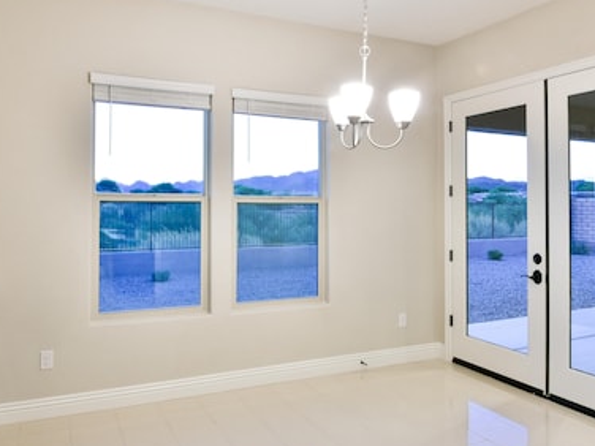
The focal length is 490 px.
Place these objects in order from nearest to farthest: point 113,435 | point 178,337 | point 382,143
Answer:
point 113,435
point 178,337
point 382,143

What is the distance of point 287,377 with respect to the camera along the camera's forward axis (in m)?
4.08

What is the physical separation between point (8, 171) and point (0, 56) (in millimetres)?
762

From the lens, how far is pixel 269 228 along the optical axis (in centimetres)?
410

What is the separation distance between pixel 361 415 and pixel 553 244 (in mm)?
1904

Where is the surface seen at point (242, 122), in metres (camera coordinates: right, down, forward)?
(-0.45, -0.82, 3.90)

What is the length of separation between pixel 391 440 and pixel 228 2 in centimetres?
323

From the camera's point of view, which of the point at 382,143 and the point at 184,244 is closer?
the point at 184,244

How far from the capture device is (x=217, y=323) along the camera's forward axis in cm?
380

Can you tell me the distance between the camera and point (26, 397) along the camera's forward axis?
316cm

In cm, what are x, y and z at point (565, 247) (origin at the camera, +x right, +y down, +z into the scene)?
(193, 17, 376)

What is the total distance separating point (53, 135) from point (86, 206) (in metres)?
0.53

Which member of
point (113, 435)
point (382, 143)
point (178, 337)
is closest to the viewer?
point (113, 435)

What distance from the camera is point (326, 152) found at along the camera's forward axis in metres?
4.23

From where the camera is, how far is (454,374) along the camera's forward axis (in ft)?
14.5

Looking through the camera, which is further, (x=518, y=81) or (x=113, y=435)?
(x=518, y=81)

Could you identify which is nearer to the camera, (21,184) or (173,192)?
(21,184)

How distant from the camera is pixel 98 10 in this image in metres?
3.28

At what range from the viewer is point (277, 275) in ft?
13.6

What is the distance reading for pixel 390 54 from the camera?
4509mm

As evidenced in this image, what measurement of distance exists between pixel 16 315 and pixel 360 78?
10.8 feet

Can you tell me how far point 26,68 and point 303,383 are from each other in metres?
3.13

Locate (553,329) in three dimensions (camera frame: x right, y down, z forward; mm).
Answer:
(1875, 783, 3862)
